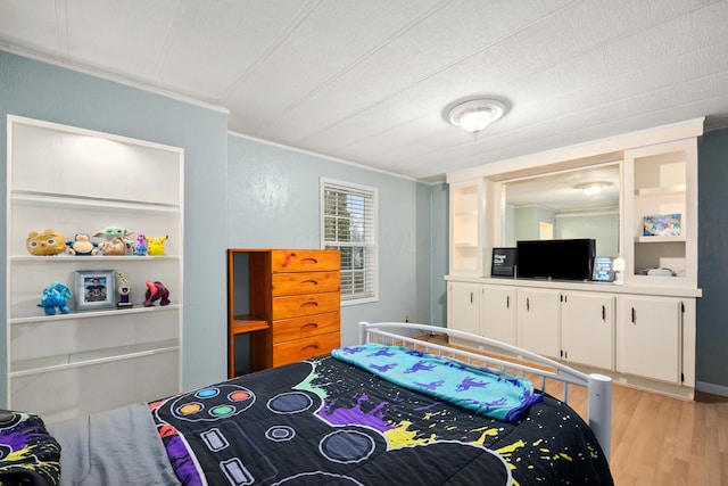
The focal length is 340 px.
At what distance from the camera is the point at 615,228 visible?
3504mm

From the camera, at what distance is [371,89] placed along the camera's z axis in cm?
237

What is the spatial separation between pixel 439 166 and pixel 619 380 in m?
2.96

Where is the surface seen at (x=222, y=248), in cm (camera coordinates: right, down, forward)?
(-111, 4, 268)

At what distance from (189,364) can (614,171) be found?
14.2 feet

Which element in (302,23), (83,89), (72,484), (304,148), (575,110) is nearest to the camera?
(72,484)

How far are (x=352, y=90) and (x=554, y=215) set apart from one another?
2.95 m

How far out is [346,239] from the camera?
4289mm

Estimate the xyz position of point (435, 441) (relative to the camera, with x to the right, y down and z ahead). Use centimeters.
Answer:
(24, 68, 117)

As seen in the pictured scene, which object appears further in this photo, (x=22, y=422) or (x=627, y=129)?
(x=627, y=129)

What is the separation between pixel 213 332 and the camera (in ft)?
8.63

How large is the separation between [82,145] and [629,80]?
3.46 meters

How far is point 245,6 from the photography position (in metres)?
1.60

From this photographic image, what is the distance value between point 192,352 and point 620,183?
4.16m

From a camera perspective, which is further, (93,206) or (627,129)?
(627,129)

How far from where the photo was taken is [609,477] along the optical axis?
1311 millimetres

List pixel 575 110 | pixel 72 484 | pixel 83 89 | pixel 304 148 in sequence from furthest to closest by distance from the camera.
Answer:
pixel 304 148
pixel 575 110
pixel 83 89
pixel 72 484

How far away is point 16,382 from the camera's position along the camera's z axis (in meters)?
1.89

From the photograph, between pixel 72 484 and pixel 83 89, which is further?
pixel 83 89

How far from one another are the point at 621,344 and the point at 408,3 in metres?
3.41

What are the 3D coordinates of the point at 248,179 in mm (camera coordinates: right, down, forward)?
(-1144, -631, 3393)

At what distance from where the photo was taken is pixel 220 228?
268 cm

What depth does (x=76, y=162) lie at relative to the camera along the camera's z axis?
2.07m
